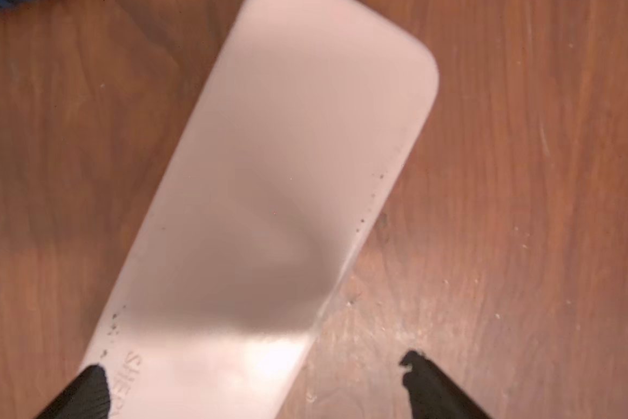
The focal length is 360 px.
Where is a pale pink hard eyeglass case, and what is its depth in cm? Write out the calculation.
Location: (283, 199)
Edge pixels: (157, 189), (343, 277)
Apparent span = sqrt((343 - 157)**2 + (277 - 189)**2) = 206 px
True span ~ 6.8 cm
Depth = focal length * true span / apparent span = 360 * 6.8 / 206 = 11.9 cm
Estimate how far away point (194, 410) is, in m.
0.12
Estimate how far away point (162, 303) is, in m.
0.12
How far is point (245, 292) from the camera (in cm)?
12.1
